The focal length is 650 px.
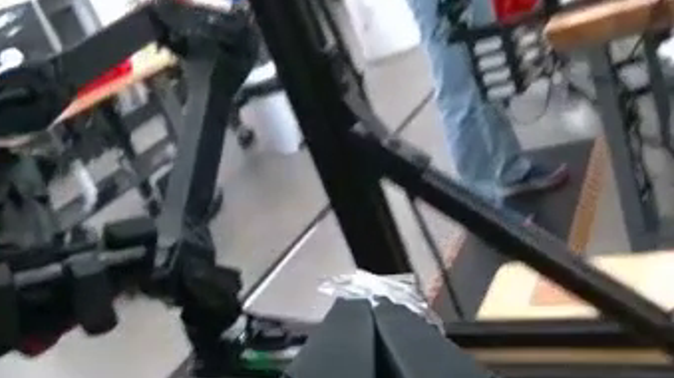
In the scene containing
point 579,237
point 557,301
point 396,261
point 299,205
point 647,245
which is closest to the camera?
point 396,261

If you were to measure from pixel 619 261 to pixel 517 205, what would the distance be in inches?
77.27

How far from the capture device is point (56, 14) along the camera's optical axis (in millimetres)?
4650

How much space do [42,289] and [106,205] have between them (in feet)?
11.419

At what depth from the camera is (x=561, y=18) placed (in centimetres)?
163.6

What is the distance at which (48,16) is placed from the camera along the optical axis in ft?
15.148

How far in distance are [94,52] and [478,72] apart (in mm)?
1389

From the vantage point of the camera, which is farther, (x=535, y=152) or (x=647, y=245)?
(x=535, y=152)

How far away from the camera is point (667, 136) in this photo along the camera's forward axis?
2.427 meters

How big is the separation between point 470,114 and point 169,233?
179.6cm

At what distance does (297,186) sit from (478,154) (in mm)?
1806

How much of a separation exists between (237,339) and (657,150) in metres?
1.899

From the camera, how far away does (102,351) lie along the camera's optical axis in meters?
2.876

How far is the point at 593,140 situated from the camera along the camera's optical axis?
9.241 ft

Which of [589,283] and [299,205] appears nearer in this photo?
[589,283]

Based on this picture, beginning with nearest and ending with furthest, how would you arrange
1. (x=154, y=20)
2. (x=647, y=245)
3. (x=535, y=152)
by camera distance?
(x=154, y=20)
(x=647, y=245)
(x=535, y=152)

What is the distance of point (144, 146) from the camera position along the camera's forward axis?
407.2cm

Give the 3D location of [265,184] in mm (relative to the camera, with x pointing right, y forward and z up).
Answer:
(-486, 4340, 32)

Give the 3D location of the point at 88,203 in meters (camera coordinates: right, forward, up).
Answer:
(-1.463, 3.738, -0.088)

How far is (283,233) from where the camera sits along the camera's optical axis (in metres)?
3.410

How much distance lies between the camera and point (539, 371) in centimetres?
49.5

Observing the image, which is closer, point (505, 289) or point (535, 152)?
point (505, 289)

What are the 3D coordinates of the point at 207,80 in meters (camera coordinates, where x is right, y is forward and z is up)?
(-0.137, 0.681, 0.114)
